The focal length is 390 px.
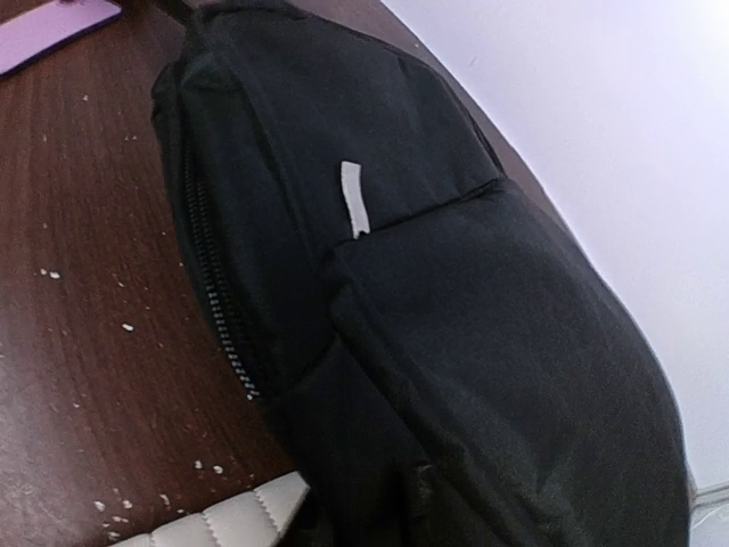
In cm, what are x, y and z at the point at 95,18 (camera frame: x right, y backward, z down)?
(-24.4, -23.0, -22.4)

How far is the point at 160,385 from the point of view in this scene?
162 millimetres

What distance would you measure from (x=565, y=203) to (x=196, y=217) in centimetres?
54.3

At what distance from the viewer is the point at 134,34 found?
0.256 metres

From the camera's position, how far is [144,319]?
172mm

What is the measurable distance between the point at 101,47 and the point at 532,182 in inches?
21.51

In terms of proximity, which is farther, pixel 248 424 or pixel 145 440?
pixel 248 424

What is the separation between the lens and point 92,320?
15.6 centimetres

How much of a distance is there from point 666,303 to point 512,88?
0.406 meters

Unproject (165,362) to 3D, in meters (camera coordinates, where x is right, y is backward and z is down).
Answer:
(-0.101, -0.169, 0.045)

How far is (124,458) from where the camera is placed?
0.447 ft

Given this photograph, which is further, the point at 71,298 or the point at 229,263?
the point at 71,298

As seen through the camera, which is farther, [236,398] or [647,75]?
[647,75]

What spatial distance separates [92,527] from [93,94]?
0.889 feet

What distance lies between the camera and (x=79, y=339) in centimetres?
14.8

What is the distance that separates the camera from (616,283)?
0.502 metres

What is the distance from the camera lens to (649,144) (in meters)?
0.418
